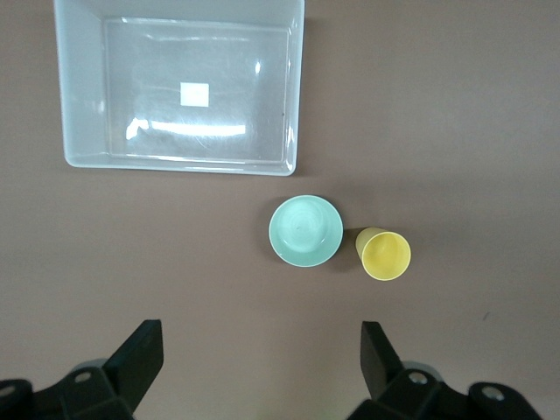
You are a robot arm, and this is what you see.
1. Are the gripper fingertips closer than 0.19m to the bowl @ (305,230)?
nope
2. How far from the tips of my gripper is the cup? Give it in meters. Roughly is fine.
0.44m
